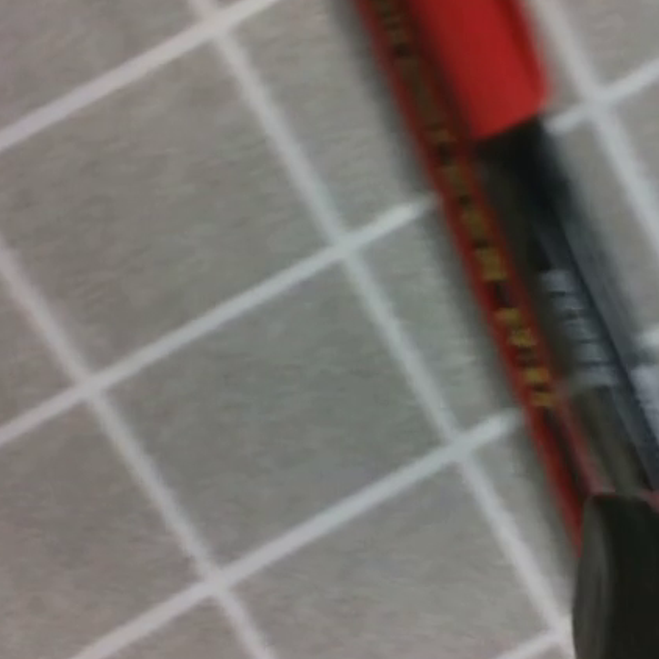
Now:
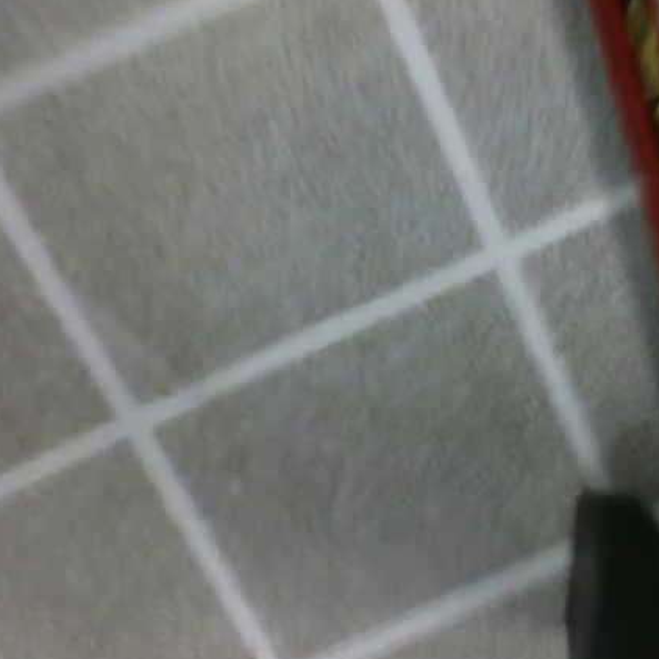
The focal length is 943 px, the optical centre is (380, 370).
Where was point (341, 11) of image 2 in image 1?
[210, 80]
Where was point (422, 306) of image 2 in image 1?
[291, 288]
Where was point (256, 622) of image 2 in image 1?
[191, 533]
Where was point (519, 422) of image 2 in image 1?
[373, 370]
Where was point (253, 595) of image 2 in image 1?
[187, 513]
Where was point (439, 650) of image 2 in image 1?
[331, 548]
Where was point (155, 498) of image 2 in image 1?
[107, 443]
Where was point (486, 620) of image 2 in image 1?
[364, 523]
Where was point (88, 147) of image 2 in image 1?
[37, 189]
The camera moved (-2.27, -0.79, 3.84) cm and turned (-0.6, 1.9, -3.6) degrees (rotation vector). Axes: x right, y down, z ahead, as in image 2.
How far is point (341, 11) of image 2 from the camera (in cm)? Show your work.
Same point in image 1: (210, 80)
Lens distortion: small
With the camera's turn undone = (210, 80) rotated by (0.6, -1.9, 3.6) degrees = (196, 56)
Shift in x = 196 − 341 = -145 px
Pixels from centre = 196 − 380 = -184 px
Depth = (focal length × move right − pixels from centre × move ahead) ÷ shift = (943 × (-2.27) − (-184) × 3.84) ÷ (-145) = (-2140.61 − (-706.56)) ÷ (-145) = -1434.05 ÷ (-145) = 9.9 cm
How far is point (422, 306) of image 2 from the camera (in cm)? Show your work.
Same point in image 1: (291, 288)
Lens distortion: small
With the camera's turn undone = (291, 288) rotated by (0.6, -1.9, 3.6) degrees = (265, 271)
Shift in x = 265 − 422 = -157 px
Pixels from centre = 265 − 380 = -115 px
Depth = (focal length × move right − pixels from centre × move ahead) ÷ shift = (943 × (-2.27) − (-115) × 3.84) ÷ (-157) = (-2140.61 − (-441.6)) ÷ (-157) = -1699.01 ÷ (-157) = 10.8 cm
